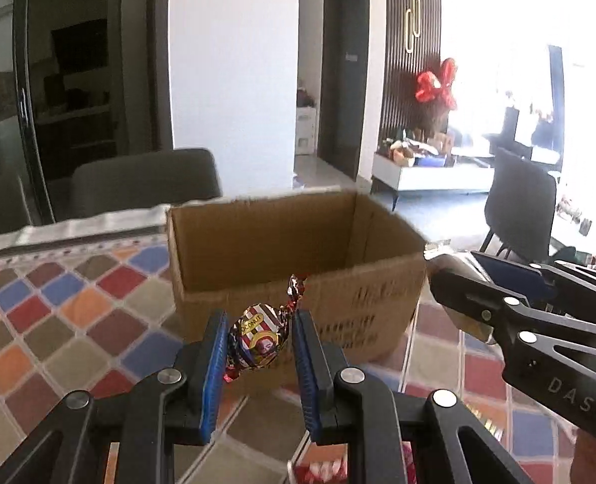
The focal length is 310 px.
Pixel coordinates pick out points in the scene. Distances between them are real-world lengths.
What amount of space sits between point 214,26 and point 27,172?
3.929 ft

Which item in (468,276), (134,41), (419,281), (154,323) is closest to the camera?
(468,276)

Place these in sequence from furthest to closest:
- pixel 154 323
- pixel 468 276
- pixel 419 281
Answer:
pixel 154 323 → pixel 419 281 → pixel 468 276

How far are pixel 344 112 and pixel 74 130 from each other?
9.644 ft

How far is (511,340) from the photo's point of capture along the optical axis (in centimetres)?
9.6

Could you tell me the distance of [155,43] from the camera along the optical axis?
1.004 m

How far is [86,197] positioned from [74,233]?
109 millimetres

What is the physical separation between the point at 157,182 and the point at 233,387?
554 millimetres

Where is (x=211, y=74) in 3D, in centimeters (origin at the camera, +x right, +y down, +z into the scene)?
(-36.1, -74.3, 117.9)

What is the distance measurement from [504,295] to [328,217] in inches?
10.48

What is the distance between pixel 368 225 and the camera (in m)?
0.371

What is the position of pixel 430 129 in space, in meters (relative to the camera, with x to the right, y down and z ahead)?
(1.251, -1.027, 2.555)

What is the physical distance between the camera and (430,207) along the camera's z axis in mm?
2615

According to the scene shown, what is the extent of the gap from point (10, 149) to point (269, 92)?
8.731 ft

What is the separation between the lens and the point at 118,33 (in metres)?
1.068

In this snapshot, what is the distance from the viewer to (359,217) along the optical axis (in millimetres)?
384

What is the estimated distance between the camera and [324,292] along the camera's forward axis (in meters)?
0.230

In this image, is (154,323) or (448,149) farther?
(448,149)

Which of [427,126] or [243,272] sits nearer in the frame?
[243,272]

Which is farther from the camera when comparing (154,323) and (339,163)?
(339,163)

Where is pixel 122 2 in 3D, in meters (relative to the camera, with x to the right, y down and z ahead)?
(-0.801, -1.175, 0.972)

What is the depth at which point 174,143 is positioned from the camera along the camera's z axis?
1268 millimetres

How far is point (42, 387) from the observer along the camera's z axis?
23.3cm
